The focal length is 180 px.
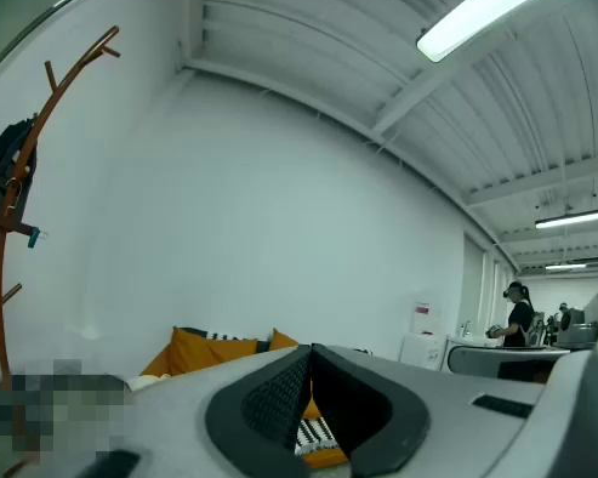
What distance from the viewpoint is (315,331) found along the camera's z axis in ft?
4.245

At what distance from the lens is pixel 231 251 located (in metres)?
1.203

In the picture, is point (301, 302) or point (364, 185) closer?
point (301, 302)

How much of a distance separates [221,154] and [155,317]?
48.92 inches

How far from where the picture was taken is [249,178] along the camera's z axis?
134.1 centimetres

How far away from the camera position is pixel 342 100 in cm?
157.5

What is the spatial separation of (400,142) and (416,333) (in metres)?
2.046

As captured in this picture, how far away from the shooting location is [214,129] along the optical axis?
1313 millimetres

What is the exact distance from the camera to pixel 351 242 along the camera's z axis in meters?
1.538

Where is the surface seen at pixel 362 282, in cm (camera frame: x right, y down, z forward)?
(54.6, 36.8, 150.4)

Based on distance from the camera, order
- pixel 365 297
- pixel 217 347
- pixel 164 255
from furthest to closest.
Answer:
pixel 365 297 → pixel 164 255 → pixel 217 347

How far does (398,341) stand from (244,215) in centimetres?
184.3

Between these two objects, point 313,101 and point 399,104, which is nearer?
point 399,104

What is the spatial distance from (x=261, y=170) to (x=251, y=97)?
81.0cm

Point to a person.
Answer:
[516,314]

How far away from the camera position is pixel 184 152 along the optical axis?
1.207 meters

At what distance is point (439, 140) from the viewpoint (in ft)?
5.337

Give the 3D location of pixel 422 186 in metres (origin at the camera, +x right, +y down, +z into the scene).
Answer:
(1.590, -0.711, 2.083)
